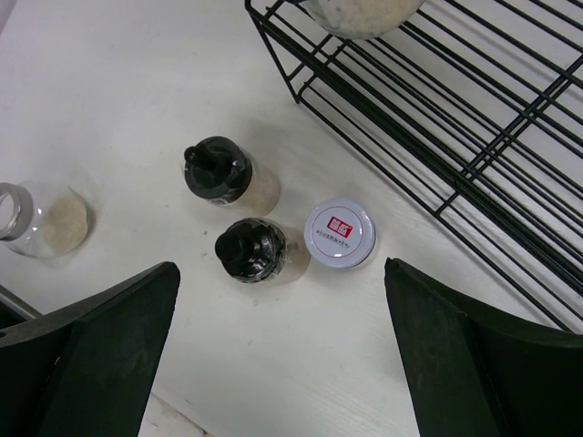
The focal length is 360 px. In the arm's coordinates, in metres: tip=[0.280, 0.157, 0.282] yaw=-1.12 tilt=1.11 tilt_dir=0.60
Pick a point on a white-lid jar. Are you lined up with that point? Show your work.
White-lid jar: at (339, 234)
Where the gripper would land, going straight down: (355, 287)
Offset right in the picture ~ -0.001 m
Offset up in the picture ~ 0.042 m
Picture right, in the arm's axes = (cos(yaw), sin(yaw)) = (cos(-1.12), sin(-1.12)) = (0.436, -0.900)
Picture up, in the arm's axes = (-sin(yaw), cos(yaw)) = (0.900, 0.436)
Move = offset right * picture right + offset up * picture up = -0.001 * (0.436, -0.900) + 0.042 * (0.900, 0.436) = (0.037, 0.019) m
Target = tip + move = (0.280, 0.157) + (0.037, 0.019) = (0.317, 0.176) m
Distance to move = sqrt(0.037**2 + 0.019**2) = 0.042 m
Lined up (within 0.02 m)? 0.042 >= 0.02, so no
